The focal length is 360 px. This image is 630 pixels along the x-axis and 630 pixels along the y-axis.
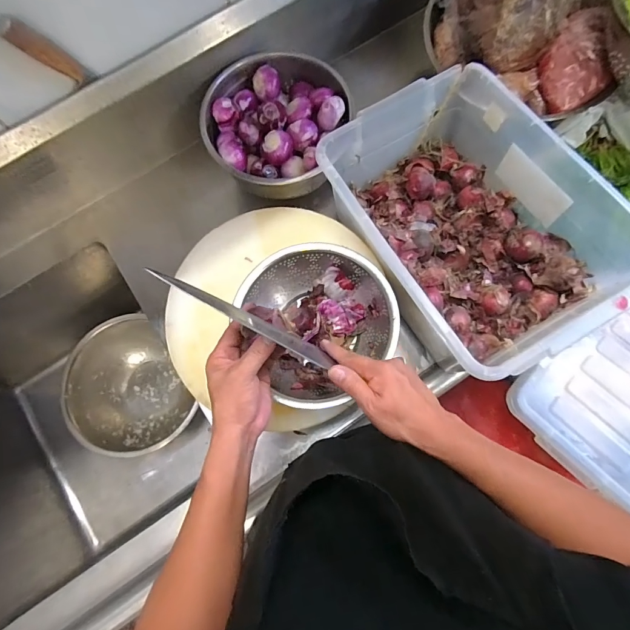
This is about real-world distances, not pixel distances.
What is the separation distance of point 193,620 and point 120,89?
717 millimetres

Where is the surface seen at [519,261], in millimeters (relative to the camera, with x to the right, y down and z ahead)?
(321, -84, 569)

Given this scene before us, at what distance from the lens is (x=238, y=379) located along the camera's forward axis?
38.1 cm

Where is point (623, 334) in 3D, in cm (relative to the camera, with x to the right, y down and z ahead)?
(63.7, 4.1, 74.9)

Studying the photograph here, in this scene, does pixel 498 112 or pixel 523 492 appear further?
pixel 498 112

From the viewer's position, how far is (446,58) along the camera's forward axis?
671mm

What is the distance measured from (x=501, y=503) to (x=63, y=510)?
1000 millimetres

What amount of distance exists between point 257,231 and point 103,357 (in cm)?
58.9

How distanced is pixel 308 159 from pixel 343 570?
562mm

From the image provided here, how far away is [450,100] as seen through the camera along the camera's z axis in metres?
0.616

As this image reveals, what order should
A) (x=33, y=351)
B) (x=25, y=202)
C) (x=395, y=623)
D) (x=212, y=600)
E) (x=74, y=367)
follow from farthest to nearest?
(x=33, y=351)
(x=74, y=367)
(x=25, y=202)
(x=212, y=600)
(x=395, y=623)

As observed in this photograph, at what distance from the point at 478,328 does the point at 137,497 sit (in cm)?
95.3

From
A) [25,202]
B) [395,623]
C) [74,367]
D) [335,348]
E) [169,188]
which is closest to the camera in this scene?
[395,623]

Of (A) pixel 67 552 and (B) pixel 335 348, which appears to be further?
(A) pixel 67 552

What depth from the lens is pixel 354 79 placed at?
0.756 metres

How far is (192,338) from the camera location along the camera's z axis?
0.576 metres

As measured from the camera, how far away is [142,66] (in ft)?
1.919

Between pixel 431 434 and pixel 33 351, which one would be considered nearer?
pixel 431 434

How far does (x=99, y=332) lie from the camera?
883 millimetres

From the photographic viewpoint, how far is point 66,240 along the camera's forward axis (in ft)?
2.387

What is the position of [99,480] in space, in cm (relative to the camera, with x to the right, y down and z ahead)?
(-56.3, 43.2, 94.5)

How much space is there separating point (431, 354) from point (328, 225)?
28.1cm

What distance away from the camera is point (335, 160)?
57.1 cm
